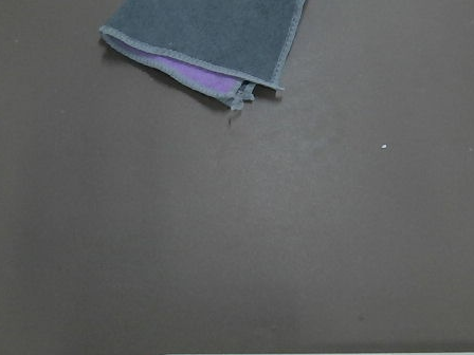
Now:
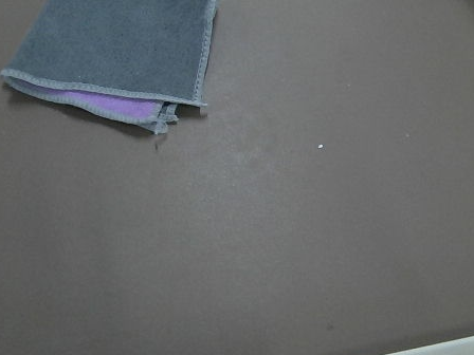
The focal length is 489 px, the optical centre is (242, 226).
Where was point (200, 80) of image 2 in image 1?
[281, 64]
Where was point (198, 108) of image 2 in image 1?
[274, 91]
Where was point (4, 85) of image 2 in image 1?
[101, 41]
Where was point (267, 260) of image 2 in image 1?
[314, 246]
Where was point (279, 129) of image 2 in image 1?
[348, 123]
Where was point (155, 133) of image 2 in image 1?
[230, 109]
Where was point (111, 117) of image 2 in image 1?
[193, 87]
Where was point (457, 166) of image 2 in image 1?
out of view
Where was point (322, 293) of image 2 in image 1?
[359, 285]
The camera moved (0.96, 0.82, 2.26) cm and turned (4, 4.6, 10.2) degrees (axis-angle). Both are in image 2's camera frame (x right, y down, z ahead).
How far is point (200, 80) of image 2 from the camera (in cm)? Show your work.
Match in image 1: (281, 64)
Lens distortion: small
Corrected for the turn = (281, 64) rotated by (-4, -4.6, -10.2) degrees = (216, 100)
Shift in y = 100 - 80 = 20 px
Pixels from centre = 100 - 226 = -126 px
Depth = (focal length × move down - pixels from centre × move ahead) / shift = (489 × 0.82 - (-126) × 2.26) / 20 = (400.98 - (-284.76)) / 20 = 685.74 / 20 = 34.3 cm
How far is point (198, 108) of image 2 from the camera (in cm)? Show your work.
Match in image 1: (274, 91)
Lens distortion: small
Corrected for the turn = (274, 91) rotated by (-4, -4.6, -10.2) degrees = (214, 127)
Shift in y = 127 - 108 = 19 px
Pixels from centre = 127 - 226 = -99 px
Depth = (focal length × move down - pixels from centre × move ahead) / shift = (489 × 0.82 - (-99) × 2.26) / 19 = (400.98 - (-223.74)) / 19 = 624.72 / 19 = 32.9 cm
